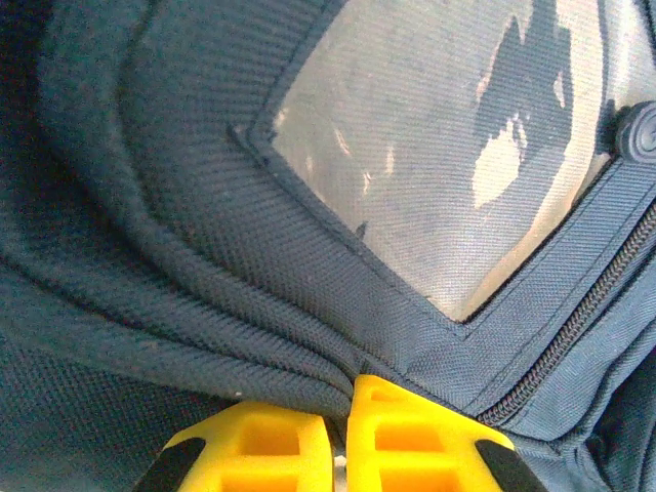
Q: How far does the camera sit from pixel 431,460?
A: The depth is 5.9 cm.
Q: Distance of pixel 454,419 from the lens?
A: Its depth is about 6.9 cm.
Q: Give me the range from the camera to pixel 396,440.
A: Close to 7.2 cm.
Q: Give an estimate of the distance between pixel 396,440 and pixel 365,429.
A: Estimated: 0.9 cm.
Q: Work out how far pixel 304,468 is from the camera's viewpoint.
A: Approximately 5.7 cm.
